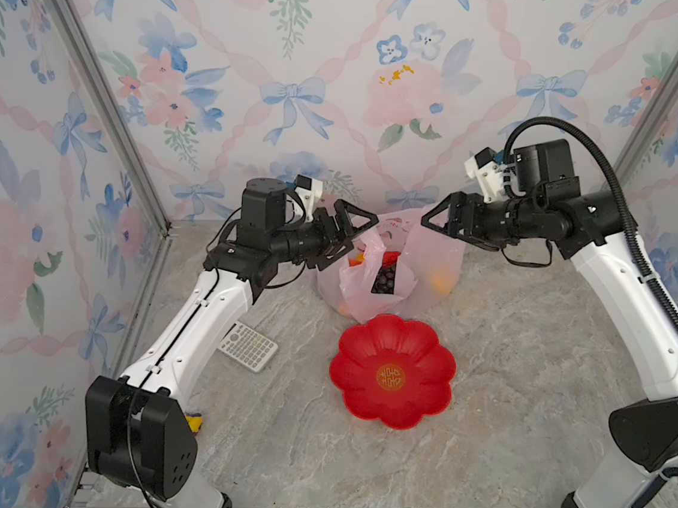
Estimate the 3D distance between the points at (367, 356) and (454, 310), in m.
0.245
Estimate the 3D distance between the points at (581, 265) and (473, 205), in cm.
17.7
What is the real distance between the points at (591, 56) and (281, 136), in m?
0.696
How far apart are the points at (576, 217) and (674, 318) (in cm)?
14.4
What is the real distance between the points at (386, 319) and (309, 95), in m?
0.531
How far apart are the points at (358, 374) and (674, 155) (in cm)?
83.4
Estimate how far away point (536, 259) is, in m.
1.173
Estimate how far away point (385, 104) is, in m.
1.020
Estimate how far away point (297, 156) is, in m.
1.121
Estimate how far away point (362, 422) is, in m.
0.874
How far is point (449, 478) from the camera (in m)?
0.826
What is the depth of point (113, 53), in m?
0.920
